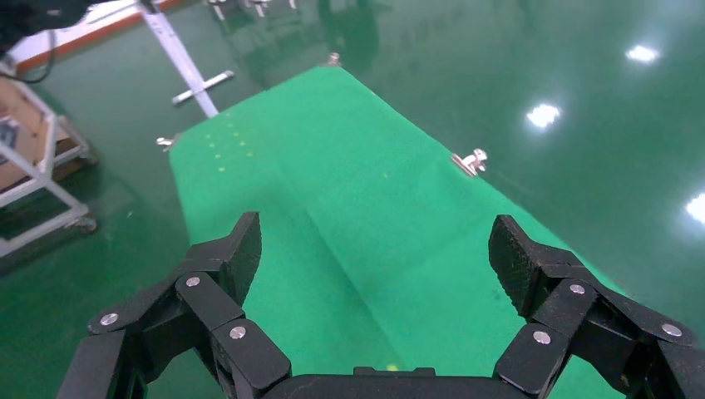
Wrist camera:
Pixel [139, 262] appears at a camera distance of 7.6 ft.
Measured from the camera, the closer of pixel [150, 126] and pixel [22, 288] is pixel [22, 288].
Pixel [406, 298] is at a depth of 2.1 ft.
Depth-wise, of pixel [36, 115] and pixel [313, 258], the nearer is pixel [313, 258].
